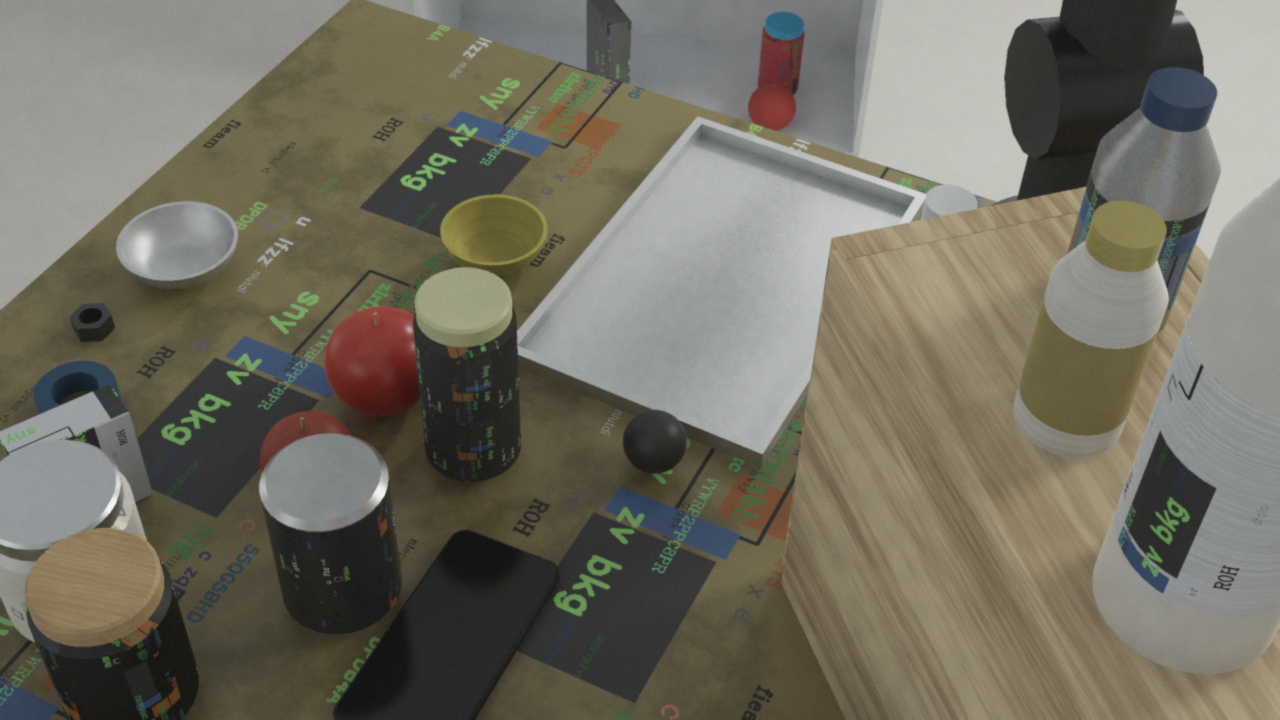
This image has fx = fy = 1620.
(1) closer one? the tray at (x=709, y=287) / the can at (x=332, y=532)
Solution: The can is in front.
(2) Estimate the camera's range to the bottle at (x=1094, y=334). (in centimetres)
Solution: 68.0 cm from the camera.
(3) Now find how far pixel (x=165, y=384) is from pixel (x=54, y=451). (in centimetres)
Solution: Best guess: 18.1 cm.
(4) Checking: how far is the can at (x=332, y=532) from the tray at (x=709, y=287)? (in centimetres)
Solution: Somewhere around 40.3 cm.
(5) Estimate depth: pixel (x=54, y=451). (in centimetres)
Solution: 95.8 cm, roughly.
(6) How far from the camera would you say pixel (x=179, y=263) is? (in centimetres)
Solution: 121.5 cm or so.
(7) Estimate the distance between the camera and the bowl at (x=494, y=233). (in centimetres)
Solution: 124.7 cm from the camera.
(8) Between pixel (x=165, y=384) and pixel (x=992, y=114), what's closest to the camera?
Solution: It looks like pixel (x=165, y=384) is nearer.
